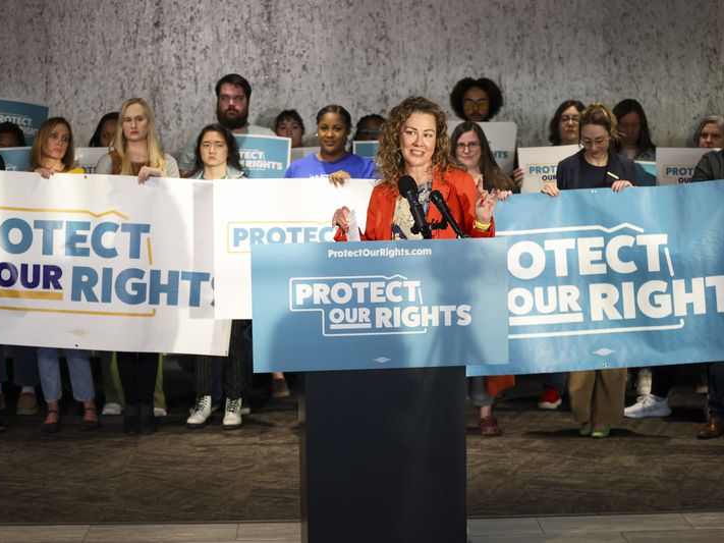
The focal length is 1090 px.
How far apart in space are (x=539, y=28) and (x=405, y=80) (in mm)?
1286

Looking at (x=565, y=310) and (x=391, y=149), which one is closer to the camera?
(x=391, y=149)

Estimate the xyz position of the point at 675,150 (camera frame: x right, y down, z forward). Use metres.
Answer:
(2.13, -0.82, 7.43)

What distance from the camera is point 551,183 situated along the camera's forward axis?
5.44 meters

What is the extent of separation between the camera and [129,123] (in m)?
6.10

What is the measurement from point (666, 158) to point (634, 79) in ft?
8.30

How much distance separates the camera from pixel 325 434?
308 centimetres

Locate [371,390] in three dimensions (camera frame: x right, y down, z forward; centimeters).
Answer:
(3, 33, 306)

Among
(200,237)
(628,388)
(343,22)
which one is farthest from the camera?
(343,22)

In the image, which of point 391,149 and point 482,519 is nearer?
point 391,149

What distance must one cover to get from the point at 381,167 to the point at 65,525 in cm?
201

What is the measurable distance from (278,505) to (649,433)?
7.67 feet

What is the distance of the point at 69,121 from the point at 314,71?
2.14 metres

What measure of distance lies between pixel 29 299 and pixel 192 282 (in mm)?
894

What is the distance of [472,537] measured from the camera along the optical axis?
4.29 metres

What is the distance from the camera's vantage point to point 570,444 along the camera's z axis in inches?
228

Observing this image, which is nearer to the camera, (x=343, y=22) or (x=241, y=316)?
(x=241, y=316)

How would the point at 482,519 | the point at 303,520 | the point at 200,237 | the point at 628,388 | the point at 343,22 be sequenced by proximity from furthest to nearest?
1. the point at 343,22
2. the point at 628,388
3. the point at 200,237
4. the point at 482,519
5. the point at 303,520

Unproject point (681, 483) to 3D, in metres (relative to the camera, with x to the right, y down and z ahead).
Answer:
(1.48, 0.98, 5.07)

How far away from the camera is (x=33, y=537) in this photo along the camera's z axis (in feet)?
14.2

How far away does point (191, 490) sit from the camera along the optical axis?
5.00 metres

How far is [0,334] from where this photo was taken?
19.5 ft

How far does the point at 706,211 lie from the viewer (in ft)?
17.6
